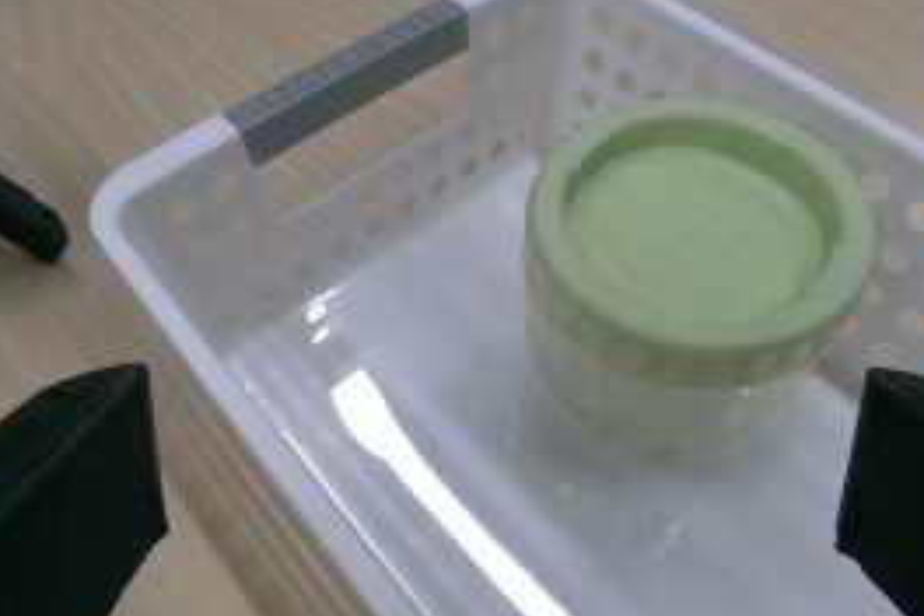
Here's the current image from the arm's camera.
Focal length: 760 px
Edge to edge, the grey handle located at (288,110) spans 1.5 cm.
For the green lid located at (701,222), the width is 7.5 cm.
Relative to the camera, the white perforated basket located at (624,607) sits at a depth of 20.4 cm.
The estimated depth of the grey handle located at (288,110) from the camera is 20.9 cm.
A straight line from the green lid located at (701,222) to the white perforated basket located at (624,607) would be 10.3 cm long.
